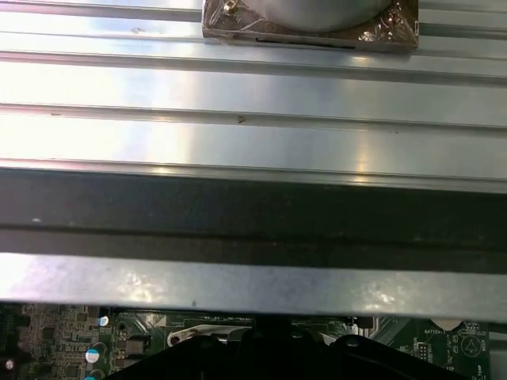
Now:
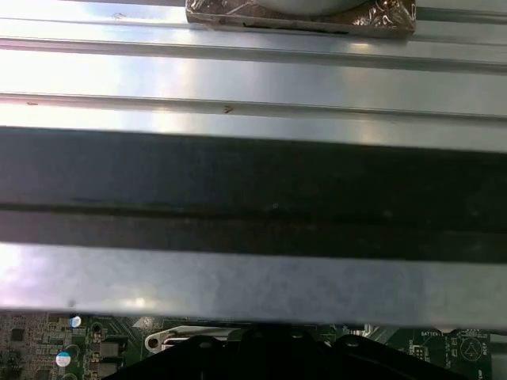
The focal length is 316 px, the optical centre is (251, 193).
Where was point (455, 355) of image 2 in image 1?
[456, 351]
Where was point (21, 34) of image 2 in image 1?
[46, 48]
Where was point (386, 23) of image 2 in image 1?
[390, 39]
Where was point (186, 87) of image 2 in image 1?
[202, 99]
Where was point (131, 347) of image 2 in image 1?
[154, 344]
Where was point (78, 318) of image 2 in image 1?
[105, 318]
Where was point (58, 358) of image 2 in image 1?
[87, 354]
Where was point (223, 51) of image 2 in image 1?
[237, 65]
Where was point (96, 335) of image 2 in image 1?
[121, 333]
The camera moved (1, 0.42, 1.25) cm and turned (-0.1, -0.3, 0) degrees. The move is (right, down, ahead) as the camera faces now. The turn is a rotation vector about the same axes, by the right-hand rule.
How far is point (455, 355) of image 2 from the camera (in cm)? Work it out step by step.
In image 1: (456, 351)
Lens distortion: small
Corrected for the turn = (456, 351) rotated by (0.1, 0.3, 0) degrees = (458, 351)
Shift in y = 351 - 355 = -4 px, too small to triangulate
Estimated depth ≈ 17.5 cm
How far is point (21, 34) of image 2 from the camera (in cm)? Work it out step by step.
In image 1: (46, 48)
Lens distortion: small
Corrected for the turn = (46, 48) rotated by (0.1, 0.3, 0) degrees = (48, 48)
Shift in x = 48 - 21 = 27 px
Pixels from centre = 48 - 251 = -203 px
Depth = (focal length × move right - pixels from centre × move ahead) / shift = (316 × 1 - (-203) × 1.25) / 27 = (316 - (-253.75)) / 27 = 569.75 / 27 = 21.1 cm
